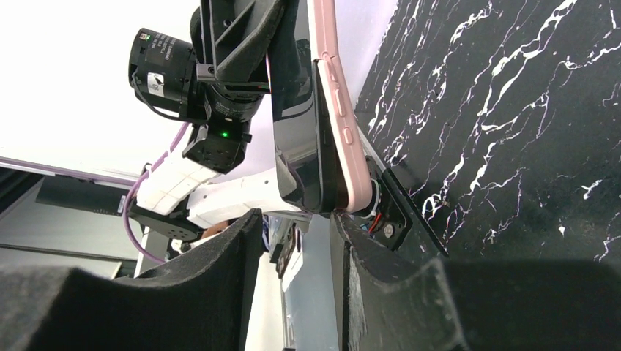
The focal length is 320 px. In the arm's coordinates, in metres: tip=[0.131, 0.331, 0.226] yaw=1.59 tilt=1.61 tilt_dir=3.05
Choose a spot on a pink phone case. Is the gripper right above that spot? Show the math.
Pink phone case: pixel (357, 177)
Going straight down, the gripper lands at: (608, 284)
Offset right in the picture ≈ 0.033 m (measured parallel to the ground, though from here the point appears left of the landing spot)
Offset up in the picture ≈ -0.001 m
Picture right, in the arm's axes = (cos(yaw), sin(yaw)) = (cos(1.59), sin(1.59)) = (-0.019, 1.000)
Picture up, in the arm's axes = (-sin(yaw), cos(yaw)) = (-1.000, -0.019)
Move = offset right · picture right + offset up · picture up = 0.033 · (-0.019, 1.000) + (-0.001) · (-1.000, -0.019) = (0.000, 0.033) m
Goal = tip + move = (0.131, 0.331) + (0.000, 0.033) = (0.131, 0.364) m
Length of the move = √(0.000² + 0.033²) = 0.033 m
Lined up (within 0.02 m)? 0.033 ≥ 0.02, so no
